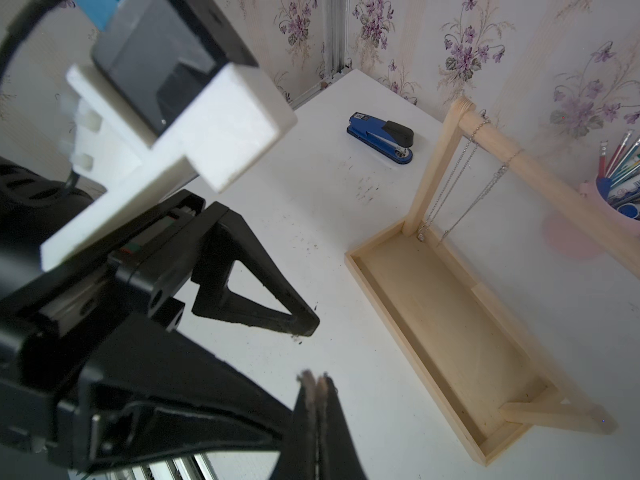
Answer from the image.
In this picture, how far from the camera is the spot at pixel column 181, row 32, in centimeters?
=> I'd say 6.8 cm.
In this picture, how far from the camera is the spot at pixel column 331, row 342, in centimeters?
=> I'd say 42.0 cm.
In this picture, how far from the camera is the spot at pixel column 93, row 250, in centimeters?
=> I'd say 9.9 cm.
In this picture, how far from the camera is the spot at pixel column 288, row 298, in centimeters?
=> I'd say 15.3 cm.
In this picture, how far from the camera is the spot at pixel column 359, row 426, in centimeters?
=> I'd say 37.2 cm.
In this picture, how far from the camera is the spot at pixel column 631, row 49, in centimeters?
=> I'd say 36.8 cm.
